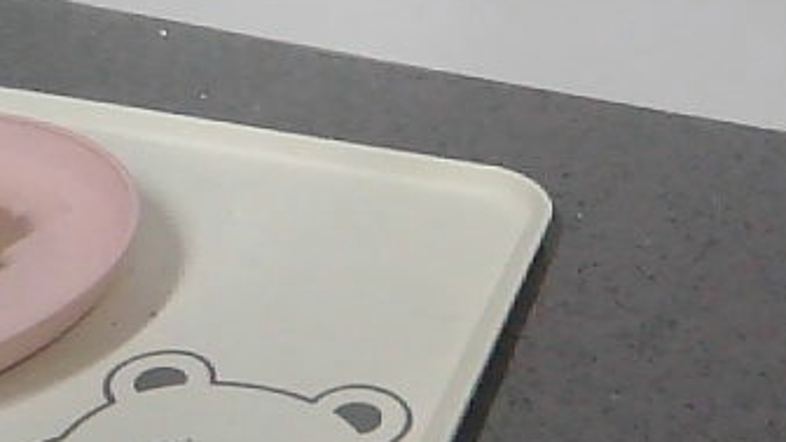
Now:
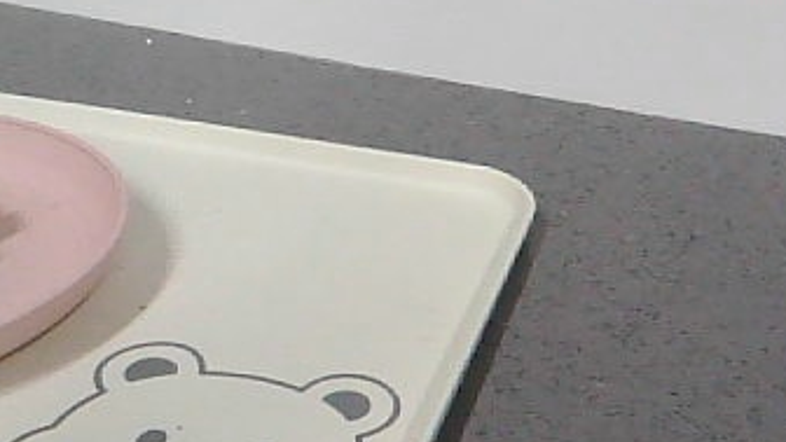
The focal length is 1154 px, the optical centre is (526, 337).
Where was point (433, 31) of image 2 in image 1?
[450, 26]
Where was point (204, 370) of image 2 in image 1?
[215, 380]
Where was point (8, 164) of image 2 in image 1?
[18, 165]
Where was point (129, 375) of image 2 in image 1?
[139, 385]
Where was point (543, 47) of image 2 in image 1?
[561, 43]
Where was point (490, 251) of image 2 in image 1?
[504, 255]
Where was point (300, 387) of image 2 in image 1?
[311, 398]
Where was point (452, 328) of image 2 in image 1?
[466, 336]
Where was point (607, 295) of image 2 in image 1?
[623, 302]
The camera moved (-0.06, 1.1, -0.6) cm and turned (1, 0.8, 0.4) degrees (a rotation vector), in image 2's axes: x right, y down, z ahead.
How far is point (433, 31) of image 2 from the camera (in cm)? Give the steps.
In image 1: (450, 26)
Lens distortion: small
With the camera's turn undone = (450, 26) rotated by (-1, -0.8, -0.4) degrees = (432, 48)
Shift in y = 48 - 31 = 17 px
Pixels from centre = 48 - 337 = -289 px
Depth = (focal length · move down - pixels from centre · move ahead) / shift = (1154 · 1.1 - (-289) · (-0.6)) / 17 = (1269.4 - 173.4) / 17 = 1096 / 17 = 64.5 cm
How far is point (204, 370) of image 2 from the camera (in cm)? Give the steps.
In image 1: (215, 380)
Lens distortion: small
With the camera's turn undone = (215, 380) rotated by (-1, -0.8, -0.4) degrees = (198, 403)
Shift in y = 403 - 370 = 33 px
Pixels from centre = 403 - 337 = 66 px
Depth = (focal length · move down - pixels from centre · move ahead) / shift = (1154 · 1.1 - 66 · (-0.6)) / 33 = (1269.4 - (-39.6)) / 33 = 1309 / 33 = 39.7 cm
